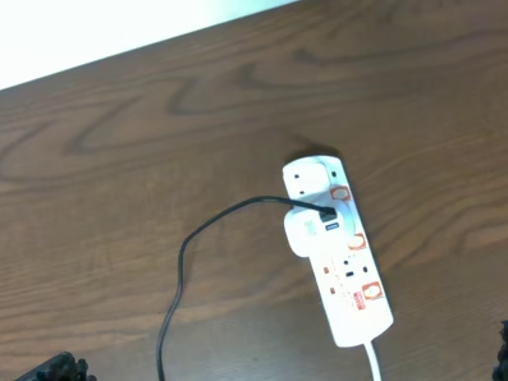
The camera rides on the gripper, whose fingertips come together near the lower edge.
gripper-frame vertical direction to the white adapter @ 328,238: down
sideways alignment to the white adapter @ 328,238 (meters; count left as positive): -0.05
